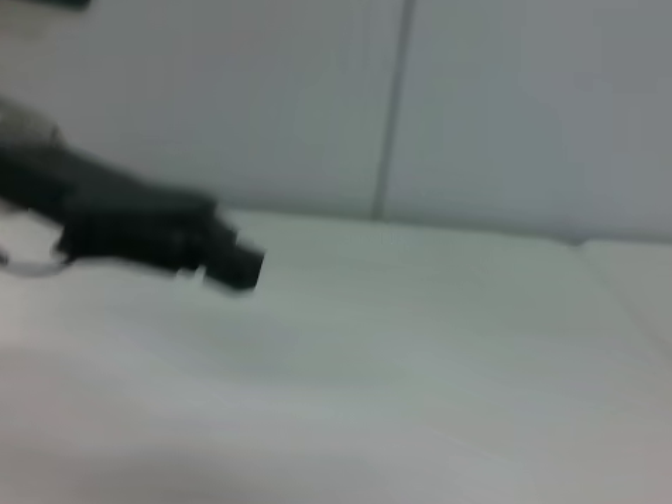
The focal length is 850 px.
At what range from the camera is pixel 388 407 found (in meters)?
0.537

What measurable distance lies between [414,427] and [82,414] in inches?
7.69

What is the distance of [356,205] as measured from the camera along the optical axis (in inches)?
30.92

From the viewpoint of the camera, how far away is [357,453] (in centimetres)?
49.4

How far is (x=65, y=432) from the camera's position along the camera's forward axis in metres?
0.478

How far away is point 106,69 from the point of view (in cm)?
70.3

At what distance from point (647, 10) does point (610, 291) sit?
0.774 ft

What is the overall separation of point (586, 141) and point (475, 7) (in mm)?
165

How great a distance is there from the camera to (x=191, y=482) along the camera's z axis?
0.457 m

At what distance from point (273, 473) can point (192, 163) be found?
0.358 meters

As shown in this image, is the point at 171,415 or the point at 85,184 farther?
the point at 171,415

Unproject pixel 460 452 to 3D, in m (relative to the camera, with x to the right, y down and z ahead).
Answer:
(0.073, 0.118, 0.508)

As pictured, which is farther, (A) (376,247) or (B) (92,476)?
(A) (376,247)

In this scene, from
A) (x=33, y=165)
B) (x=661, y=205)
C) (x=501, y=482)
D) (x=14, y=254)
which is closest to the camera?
(x=33, y=165)

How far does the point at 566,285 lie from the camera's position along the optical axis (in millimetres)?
722

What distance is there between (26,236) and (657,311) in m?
0.508

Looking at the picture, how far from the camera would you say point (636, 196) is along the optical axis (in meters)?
0.801

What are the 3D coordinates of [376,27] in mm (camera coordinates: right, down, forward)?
(33, -185, 703)

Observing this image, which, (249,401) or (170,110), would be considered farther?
(170,110)

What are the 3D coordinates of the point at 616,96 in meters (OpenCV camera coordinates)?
(0.245, -0.136, 0.750)

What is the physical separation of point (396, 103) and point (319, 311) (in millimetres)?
213

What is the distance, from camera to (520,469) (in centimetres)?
50.2

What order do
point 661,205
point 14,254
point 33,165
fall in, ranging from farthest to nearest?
1. point 661,205
2. point 14,254
3. point 33,165
